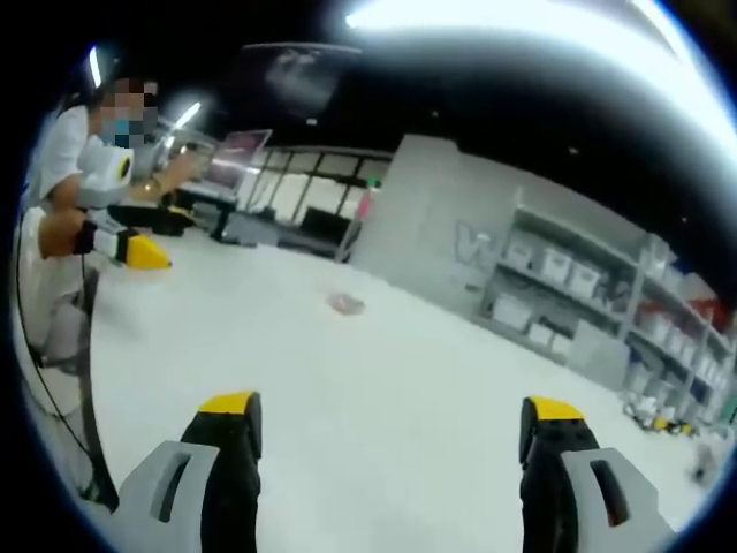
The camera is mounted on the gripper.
Of the surface at (453, 423) and the surface at (546, 269), which lies nearer to the camera?
surface at (453, 423)
Nearer to camera: the surface at (270, 348), or the surface at (457, 198)?
surface at (270, 348)
How far into the scene is the surface at (455, 199), counting from the camera? I need it in metres. Number only.
2.79
For this image, determine the depth of the surface at (203, 285). I need it in metres. Number only.
0.32
Estimate how far from the lens the surface at (424, 152) is. I need it in metres. Number only.
3.02
Estimate the real-world distance between the surface at (203, 285) and the surface at (457, 198). I need it in metres. Number only.
2.95
What distance is there between the surface at (270, 348) and the surface at (453, 423)? I need it in metres. Number only.
0.23
